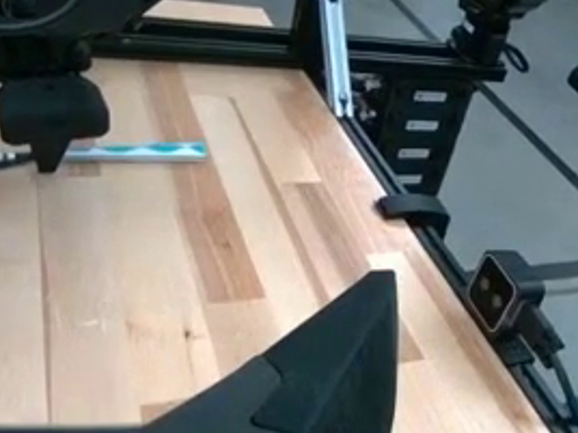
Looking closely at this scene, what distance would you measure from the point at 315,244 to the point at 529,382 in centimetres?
19.0

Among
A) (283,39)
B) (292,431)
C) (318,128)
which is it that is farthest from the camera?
(283,39)

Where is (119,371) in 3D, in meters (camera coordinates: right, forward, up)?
(-0.091, 0.427, -0.087)

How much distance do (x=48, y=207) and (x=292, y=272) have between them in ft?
0.581

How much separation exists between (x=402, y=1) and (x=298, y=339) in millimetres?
3863

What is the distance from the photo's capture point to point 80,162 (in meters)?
0.592

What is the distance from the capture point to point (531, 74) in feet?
11.019

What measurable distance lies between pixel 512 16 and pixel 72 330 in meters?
0.632

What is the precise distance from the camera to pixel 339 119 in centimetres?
72.9

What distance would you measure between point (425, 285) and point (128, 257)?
0.211 m

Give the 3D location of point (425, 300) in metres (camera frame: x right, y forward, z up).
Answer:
(0.102, 0.513, -0.062)

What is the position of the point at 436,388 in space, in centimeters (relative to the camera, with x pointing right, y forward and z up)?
(9.5, 44.4, -11.1)

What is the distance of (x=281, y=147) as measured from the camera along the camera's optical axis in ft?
2.171

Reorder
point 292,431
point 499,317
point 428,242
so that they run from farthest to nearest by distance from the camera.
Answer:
point 428,242
point 499,317
point 292,431

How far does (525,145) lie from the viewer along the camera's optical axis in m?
2.719

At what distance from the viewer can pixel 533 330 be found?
45.9 centimetres

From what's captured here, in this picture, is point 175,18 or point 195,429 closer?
point 195,429

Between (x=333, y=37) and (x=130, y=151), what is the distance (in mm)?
261

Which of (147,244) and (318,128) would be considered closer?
(147,244)

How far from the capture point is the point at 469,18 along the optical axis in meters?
0.859

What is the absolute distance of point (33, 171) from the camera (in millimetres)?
573

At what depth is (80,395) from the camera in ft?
1.350

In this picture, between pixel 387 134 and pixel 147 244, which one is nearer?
pixel 147 244
